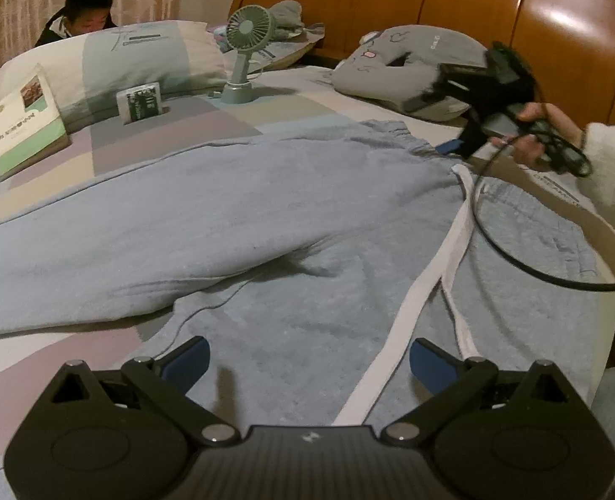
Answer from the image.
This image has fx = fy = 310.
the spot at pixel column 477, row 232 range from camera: 26.4 cm.
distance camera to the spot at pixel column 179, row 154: 37.0 cm.
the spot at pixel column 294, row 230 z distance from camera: 23.5 cm.
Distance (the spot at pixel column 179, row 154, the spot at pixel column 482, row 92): 37.9 cm.
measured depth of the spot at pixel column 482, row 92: 28.9 cm.
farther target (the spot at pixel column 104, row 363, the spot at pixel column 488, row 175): The spot at pixel column 488, row 175.
